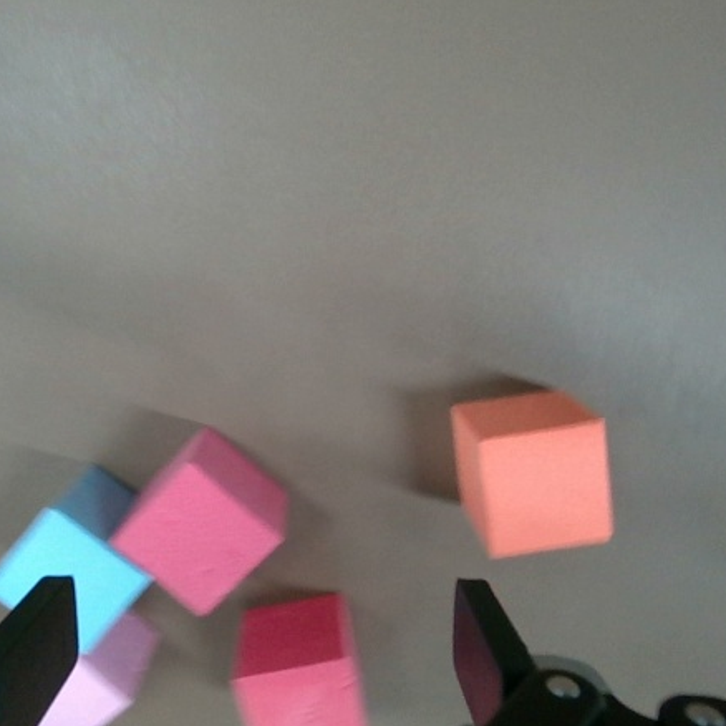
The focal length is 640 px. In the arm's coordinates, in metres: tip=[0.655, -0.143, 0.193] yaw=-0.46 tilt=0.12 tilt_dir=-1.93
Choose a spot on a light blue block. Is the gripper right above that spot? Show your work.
Light blue block: at (58, 546)
Spot straight below the gripper: (281, 409)
Gap right in the picture ≈ -0.109 m
Gap up in the picture ≈ -0.051 m
Picture right, in the arm's axes = (cos(yaw), sin(yaw)) = (cos(-0.46), sin(-0.46)) = (0.896, -0.444)
Picture up, in the arm's axes = (-sin(yaw), cos(yaw)) = (0.444, 0.896)
Move = gap right * picture right + gap up * picture up = -0.109 * (0.896, -0.444) + (-0.051) * (0.444, 0.896) = (-0.120, 0.003) m
Target = tip + move = (0.655, -0.143) + (-0.120, 0.003) = (0.535, -0.140) m
Distance to move = sqrt((-0.120)^2 + 0.003^2) = 0.120 m
Lined up (within 0.02 m)? 0.120 >= 0.02, so no
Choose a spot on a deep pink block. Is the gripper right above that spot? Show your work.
Deep pink block: at (203, 526)
Spot straight below the gripper: (281, 409)
Gap right in the picture ≈ -0.038 m
Gap up in the picture ≈ -0.042 m
Picture right, in the arm's axes = (cos(yaw), sin(yaw)) = (cos(-0.46), sin(-0.46)) = (0.896, -0.444)
Picture up, in the arm's axes = (-sin(yaw), cos(yaw)) = (0.444, 0.896)
Move = gap right * picture right + gap up * picture up = -0.038 * (0.896, -0.444) + (-0.042) * (0.444, 0.896) = (-0.053, -0.021) m
Target = tip + move = (0.655, -0.143) + (-0.053, -0.021) = (0.602, -0.164) m
Distance to move = sqrt((-0.053)^2 + (-0.021)^2) = 0.057 m
Lined up (within 0.02 m)? 0.057 >= 0.02, so no
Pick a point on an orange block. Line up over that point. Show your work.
Orange block: at (529, 451)
Spot straight below the gripper: (281, 409)
Gap right in the picture ≈ 0.118 m
Gap up in the picture ≈ -0.008 m
Picture right, in the arm's axes = (cos(yaw), sin(yaw)) = (cos(-0.46), sin(-0.46)) = (0.896, -0.444)
Picture up, in the arm's axes = (-sin(yaw), cos(yaw)) = (0.444, 0.896)
Move = gap right * picture right + gap up * picture up = 0.118 * (0.896, -0.444) + (-0.008) * (0.444, 0.896) = (0.102, -0.060) m
Target = tip + move = (0.655, -0.143) + (0.102, -0.060) = (0.757, -0.203) m
Distance to move = sqrt(0.102^2 + (-0.060)^2) = 0.118 m
Lined up already (within 0.02 m)? 0.118 >= 0.02, so no
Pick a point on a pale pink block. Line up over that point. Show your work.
Pale pink block: at (106, 678)
Spot straight below the gripper: (281, 409)
Gap right in the picture ≈ -0.095 m
Gap up in the picture ≈ -0.131 m
Picture right, in the arm's axes = (cos(yaw), sin(yaw)) = (cos(-0.46), sin(-0.46)) = (0.896, -0.444)
Picture up, in the arm's axes = (-sin(yaw), cos(yaw)) = (0.444, 0.896)
Move = gap right * picture right + gap up * picture up = -0.095 * (0.896, -0.444) + (-0.131) * (0.444, 0.896) = (-0.143, -0.075) m
Target = tip + move = (0.655, -0.143) + (-0.143, -0.075) = (0.512, -0.218) m
Distance to move = sqrt((-0.143)^2 + (-0.075)^2) = 0.161 m
Lined up already (within 0.02 m)? 0.161 >= 0.02, so no
